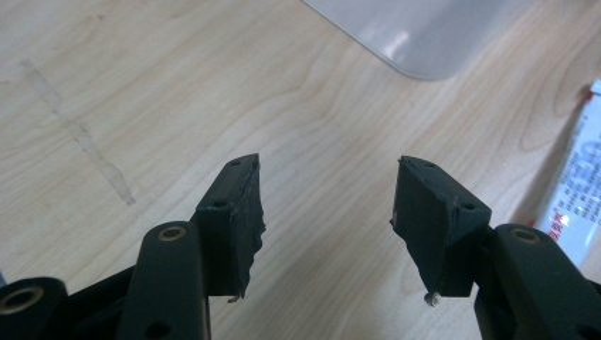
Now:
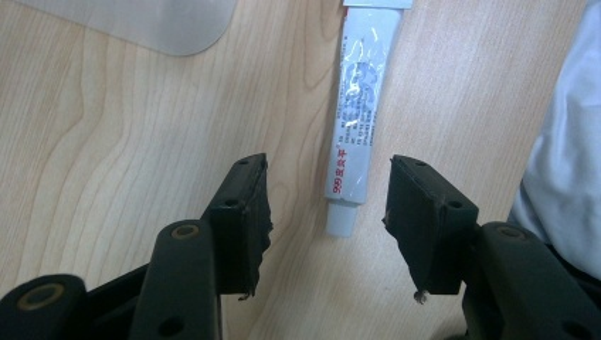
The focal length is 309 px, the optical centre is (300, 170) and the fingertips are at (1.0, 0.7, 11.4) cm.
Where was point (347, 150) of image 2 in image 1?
[566, 217]
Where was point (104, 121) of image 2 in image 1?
[315, 98]
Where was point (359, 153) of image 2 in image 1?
[581, 226]
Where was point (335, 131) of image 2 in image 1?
[555, 194]
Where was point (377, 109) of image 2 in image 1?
out of view
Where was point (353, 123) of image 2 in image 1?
[581, 195]
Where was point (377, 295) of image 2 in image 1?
out of view
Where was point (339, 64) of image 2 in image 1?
[571, 138]
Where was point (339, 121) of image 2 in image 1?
[562, 186]
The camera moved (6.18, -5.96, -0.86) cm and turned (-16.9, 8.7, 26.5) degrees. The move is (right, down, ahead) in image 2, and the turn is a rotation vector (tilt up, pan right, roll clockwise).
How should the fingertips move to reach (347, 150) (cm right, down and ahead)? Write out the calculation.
In image 1: (566, 217)
Lens distortion: small
Without the rotation = (566, 217) rotated by (16.9, -8.7, -26.5) degrees = (479, 21)
Shift in x = 479 - 347 = 132 px
Pixels from centre = 479 - 300 = 179 px
Depth = (focal length * move right - pixels from centre * move ahead) / shift = (309 * 6.18 - 179 * (-0.86)) / 132 = (1909.62 - (-153.94)) / 132 = 2063.56 / 132 = 15.6 cm
Right of the camera = (x - centre x) * depth / focal length = (347 - 300) * 15.6 / 309 = 2.4 cm
Down from the camera = (y - centre y) * depth / focal length = (150 - 170) * 15.6 / 309 = -1.0 cm
From the fingertips = (right, down, depth) - fingertips = (2.4, -1.0, 15.6) - (1.0, 0.7, 11.4) = (1.4, -1.7, 4.2) cm
If I closed now, would that point be between the fingertips? no
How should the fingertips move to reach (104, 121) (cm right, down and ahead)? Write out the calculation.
In image 1: (315, 98)
Lens distortion: small
Without the rotation = (315, 98) rotated by (16.9, -8.7, -26.5) degrees = (207, 6)
Shift in y = 6 - 121 = -115 px
Pixels from centre = 6 - 170 = -164 px
Depth = (focal length * move down - pixels from centre * move ahead) / shift = (309 * (-5.96) - (-164) * (-0.86)) / (-115) = (-1841.64 - 141.04) / (-115) = -1982.68 / (-115) = 17.2 cm
Right of the camera: about -11.1 cm
Down from the camera: about -2.8 cm
From the fingertips = (right, down, depth) - fingertips = (-11.1, -2.8, 17.2) - (1.0, 0.7, 11.4) = (-12.1, -3.5, 5.8) cm
If I closed now, would that point be between the fingertips? no
